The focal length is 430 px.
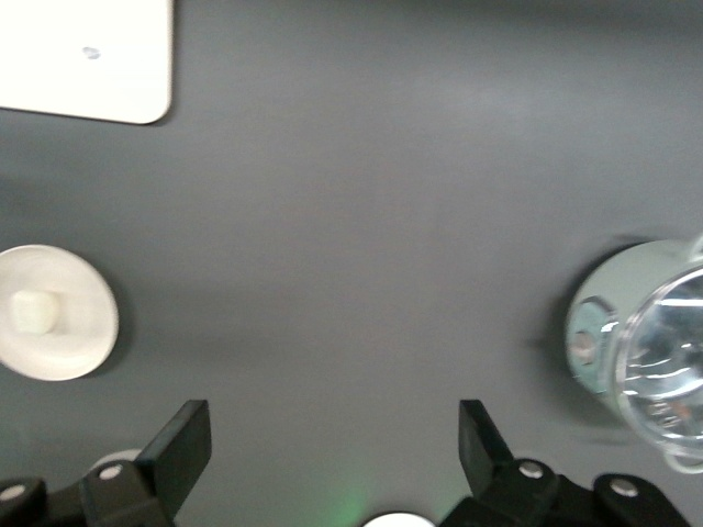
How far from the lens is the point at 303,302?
0.605 metres

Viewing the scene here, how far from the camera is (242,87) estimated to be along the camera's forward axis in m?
0.544

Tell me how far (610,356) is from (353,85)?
0.452 m

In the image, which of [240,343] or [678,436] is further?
[240,343]

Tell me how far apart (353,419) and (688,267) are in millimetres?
473

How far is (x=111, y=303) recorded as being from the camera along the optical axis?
0.588 meters

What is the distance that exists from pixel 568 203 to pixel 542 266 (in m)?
0.091

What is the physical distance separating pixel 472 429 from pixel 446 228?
0.473 metres

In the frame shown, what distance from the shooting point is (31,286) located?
59.7cm

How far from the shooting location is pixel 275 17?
0.526 metres

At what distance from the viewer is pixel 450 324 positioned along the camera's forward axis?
0.611m

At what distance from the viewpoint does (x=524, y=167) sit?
1.845 ft

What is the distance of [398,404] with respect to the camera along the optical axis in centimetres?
63.8

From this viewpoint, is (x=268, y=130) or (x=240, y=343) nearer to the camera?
(x=268, y=130)

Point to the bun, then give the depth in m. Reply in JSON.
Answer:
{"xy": [33, 311], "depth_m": 0.561}

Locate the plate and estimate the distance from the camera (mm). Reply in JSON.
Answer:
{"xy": [87, 344], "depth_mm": 611}

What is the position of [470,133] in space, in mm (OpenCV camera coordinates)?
(152, -172, 554)

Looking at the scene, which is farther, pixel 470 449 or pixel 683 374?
pixel 683 374

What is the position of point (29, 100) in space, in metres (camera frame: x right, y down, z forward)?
(-0.422, -0.214, 0.546)
